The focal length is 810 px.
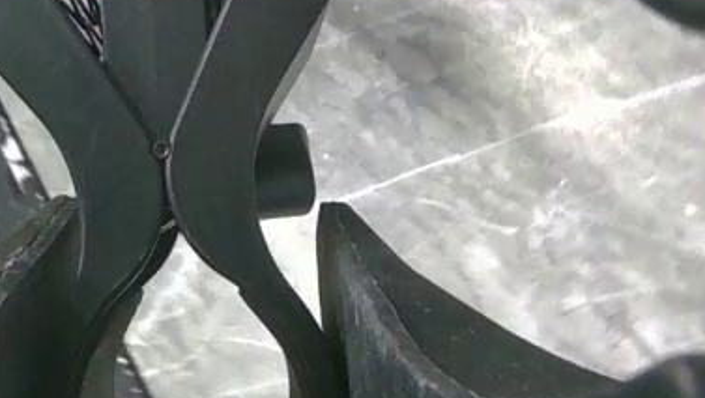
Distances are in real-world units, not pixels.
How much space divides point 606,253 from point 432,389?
0.978 ft

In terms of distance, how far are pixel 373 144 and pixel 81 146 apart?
27.8 centimetres

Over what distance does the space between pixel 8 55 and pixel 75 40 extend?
0.011 meters

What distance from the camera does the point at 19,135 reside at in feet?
1.550

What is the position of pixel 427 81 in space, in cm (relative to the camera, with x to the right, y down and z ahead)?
(3.4, -5.6, 38.6)

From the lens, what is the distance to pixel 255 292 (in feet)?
0.395

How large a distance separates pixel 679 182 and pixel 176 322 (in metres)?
0.241

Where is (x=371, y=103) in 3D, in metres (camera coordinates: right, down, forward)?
(0.008, -0.047, 0.395)

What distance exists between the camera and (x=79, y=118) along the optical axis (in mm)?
118

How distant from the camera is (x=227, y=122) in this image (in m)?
0.123

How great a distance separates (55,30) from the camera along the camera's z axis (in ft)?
0.387

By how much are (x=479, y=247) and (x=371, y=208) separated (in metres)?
0.053

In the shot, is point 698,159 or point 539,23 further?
point 539,23

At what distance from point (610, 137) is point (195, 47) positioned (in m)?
0.266

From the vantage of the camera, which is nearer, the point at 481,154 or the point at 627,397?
the point at 627,397

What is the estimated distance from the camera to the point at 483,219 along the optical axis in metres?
0.369

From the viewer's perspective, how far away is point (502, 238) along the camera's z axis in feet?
1.197

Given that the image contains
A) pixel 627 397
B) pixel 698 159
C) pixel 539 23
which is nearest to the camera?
pixel 627 397

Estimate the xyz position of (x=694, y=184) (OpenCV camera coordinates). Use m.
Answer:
(0.132, -0.007, 0.342)

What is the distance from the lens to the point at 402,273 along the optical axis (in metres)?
0.109

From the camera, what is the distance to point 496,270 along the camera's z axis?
14.33 inches

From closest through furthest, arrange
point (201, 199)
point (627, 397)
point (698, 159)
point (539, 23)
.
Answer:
1. point (627, 397)
2. point (201, 199)
3. point (698, 159)
4. point (539, 23)
